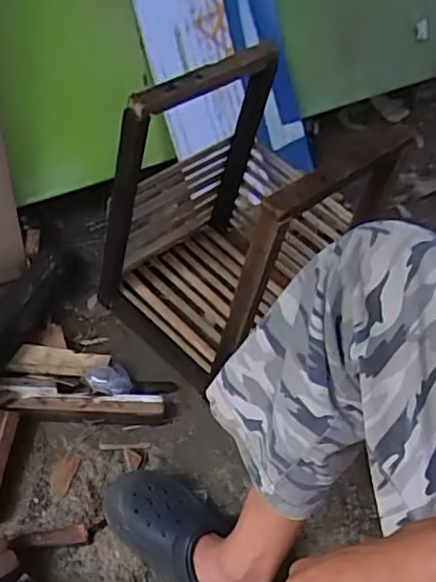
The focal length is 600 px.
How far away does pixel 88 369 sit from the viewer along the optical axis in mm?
951

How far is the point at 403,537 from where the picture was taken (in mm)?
396

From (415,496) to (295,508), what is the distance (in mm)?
165

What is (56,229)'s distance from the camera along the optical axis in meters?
1.198

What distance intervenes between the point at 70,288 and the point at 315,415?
2.118ft

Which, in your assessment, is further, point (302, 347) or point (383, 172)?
point (383, 172)

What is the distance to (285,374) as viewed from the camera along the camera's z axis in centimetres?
60.7

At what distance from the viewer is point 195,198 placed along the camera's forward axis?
117.4cm

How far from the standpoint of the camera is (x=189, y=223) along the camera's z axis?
1.212m

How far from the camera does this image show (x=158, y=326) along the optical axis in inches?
42.41

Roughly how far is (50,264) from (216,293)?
1.015ft

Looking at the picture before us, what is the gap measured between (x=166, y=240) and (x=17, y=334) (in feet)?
1.199

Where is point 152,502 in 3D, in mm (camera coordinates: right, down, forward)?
(-86, 283, 771)

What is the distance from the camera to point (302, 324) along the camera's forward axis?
0.595 metres

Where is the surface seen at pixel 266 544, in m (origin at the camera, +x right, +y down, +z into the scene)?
(0.059, 0.293, 0.665)

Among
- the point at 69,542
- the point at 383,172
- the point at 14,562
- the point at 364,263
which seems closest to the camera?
the point at 364,263

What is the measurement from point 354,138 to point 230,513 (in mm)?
1141

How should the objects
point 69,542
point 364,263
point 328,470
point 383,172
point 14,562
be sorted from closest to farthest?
point 364,263, point 328,470, point 14,562, point 69,542, point 383,172

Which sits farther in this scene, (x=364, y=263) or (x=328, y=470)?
(x=328, y=470)

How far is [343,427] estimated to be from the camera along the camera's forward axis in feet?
1.933

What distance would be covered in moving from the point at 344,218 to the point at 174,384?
0.379 m

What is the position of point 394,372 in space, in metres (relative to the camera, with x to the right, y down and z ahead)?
(0.147, 0.072, 0.531)
